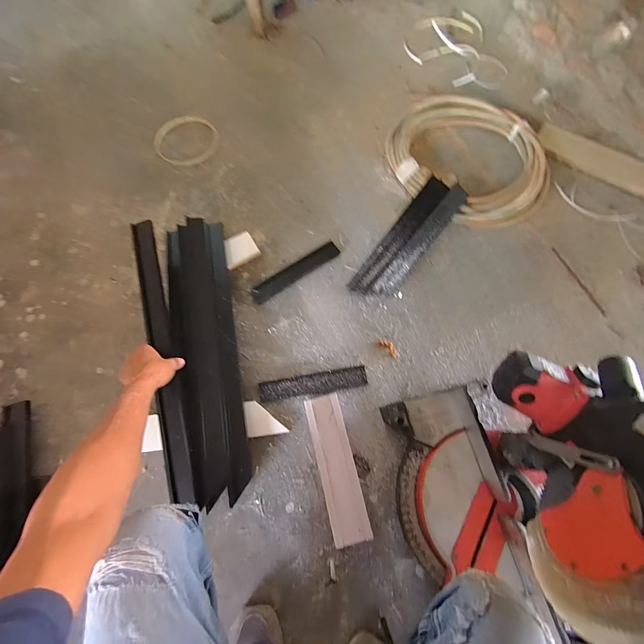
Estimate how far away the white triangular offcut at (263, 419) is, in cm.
70.0
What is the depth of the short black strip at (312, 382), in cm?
72.2
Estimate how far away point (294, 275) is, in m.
0.804
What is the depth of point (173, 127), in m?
0.977
